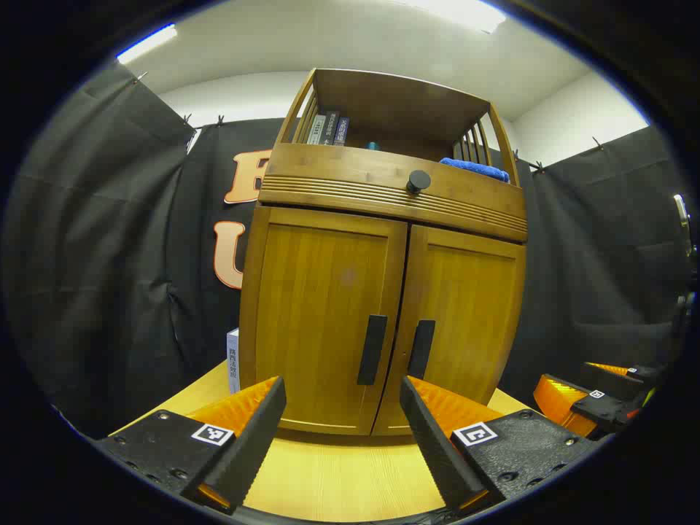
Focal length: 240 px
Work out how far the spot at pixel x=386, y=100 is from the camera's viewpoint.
56.4 cm or so.
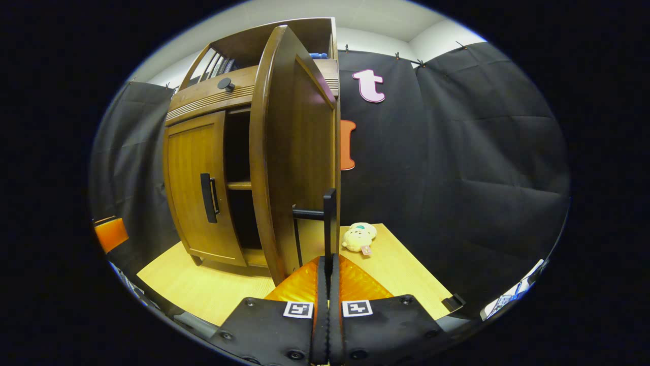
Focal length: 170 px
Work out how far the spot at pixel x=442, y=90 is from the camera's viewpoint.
64.4 cm or so.
